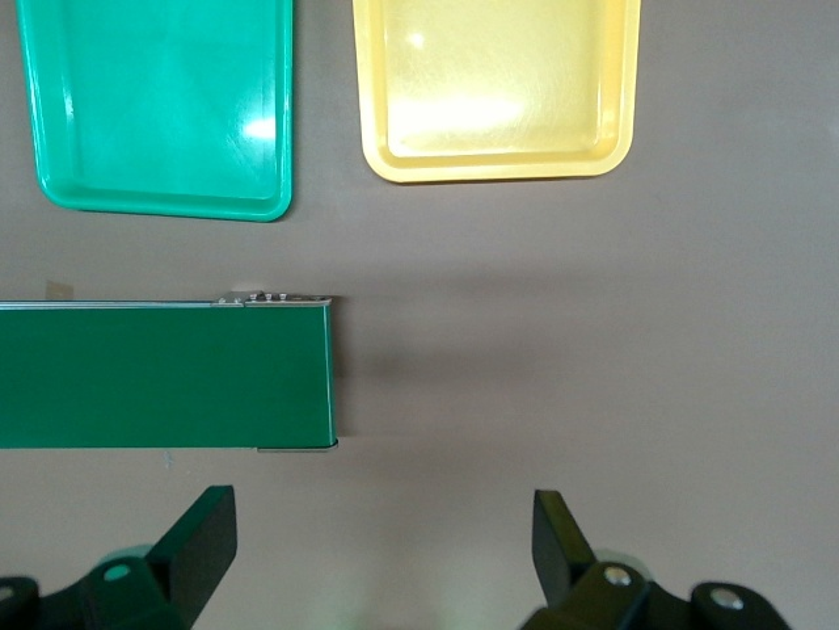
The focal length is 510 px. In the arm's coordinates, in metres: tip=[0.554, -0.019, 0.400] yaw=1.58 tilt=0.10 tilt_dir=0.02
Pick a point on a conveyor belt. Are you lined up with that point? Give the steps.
Conveyor belt: at (159, 376)
Where the gripper would land: (408, 294)
Offset right in the picture ≈ -0.250 m
Offset up in the picture ≈ -0.069 m
Picture right, in the arm's axes = (cos(yaw), sin(yaw)) = (cos(1.58), sin(1.58)) = (-0.009, 1.000)
Picture up, in the arm's axes = (-sin(yaw), cos(yaw)) = (-1.000, -0.009)
Move = offset right · picture right + offset up · picture up = -0.250 · (-0.009, 1.000) + (-0.069) · (-1.000, -0.009) = (0.071, -0.249) m
Target = tip + move = (0.554, -0.019) + (0.071, -0.249) = (0.625, -0.268) m
Distance to move = √(0.071² + (-0.249)²) = 0.259 m
Lined up (within 0.02 m)? 0.259 ≥ 0.02, so no
